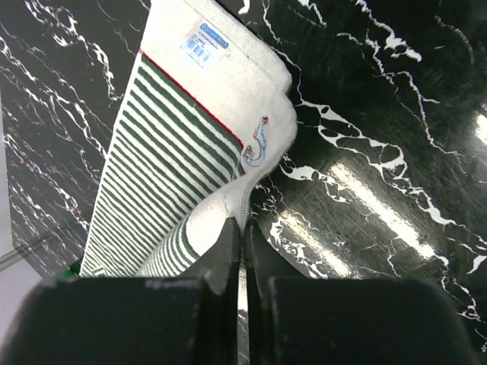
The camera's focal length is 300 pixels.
Query: Provide the 3D position vector of the striped strip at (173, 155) in the camera's frame, axes x right, y down, z forward, in centimetres.
Result: -8.8, -3.6, 35.6
Query: x, y, z in centimetres of the small label relative to the camera (x right, y down, z forward)?
Result: -3.7, -12.7, 26.8
